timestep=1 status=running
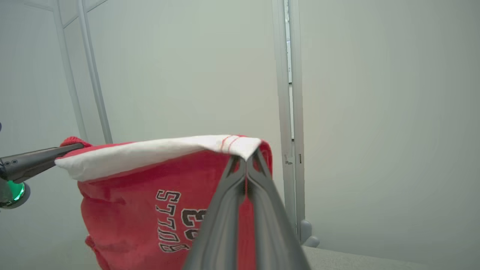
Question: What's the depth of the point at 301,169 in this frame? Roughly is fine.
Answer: 59 centimeters

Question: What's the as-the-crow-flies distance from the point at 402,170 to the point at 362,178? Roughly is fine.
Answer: 10 centimeters

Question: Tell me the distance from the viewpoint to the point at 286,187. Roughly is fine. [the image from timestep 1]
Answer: 61 centimeters

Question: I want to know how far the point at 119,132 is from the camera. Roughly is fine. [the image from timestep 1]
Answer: 86 centimeters

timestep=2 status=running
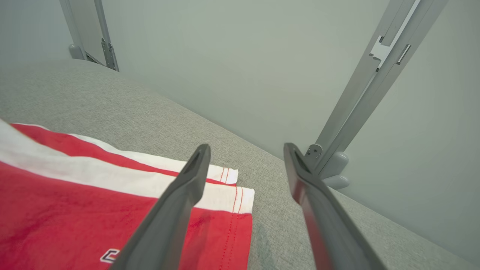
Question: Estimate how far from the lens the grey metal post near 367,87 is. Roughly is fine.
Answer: 34 centimeters

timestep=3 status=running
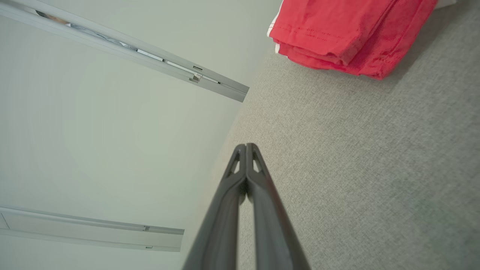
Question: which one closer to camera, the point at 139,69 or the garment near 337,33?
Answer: the garment near 337,33

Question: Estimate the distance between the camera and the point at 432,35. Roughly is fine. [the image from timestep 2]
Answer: 25 centimeters

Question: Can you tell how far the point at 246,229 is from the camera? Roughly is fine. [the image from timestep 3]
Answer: 28 centimeters

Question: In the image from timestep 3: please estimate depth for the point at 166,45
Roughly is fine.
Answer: 61 centimeters

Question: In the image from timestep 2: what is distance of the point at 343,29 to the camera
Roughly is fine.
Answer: 31 centimeters

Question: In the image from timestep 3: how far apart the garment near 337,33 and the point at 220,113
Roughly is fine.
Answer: 64 centimeters

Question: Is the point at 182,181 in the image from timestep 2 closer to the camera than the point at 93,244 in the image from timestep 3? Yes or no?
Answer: yes

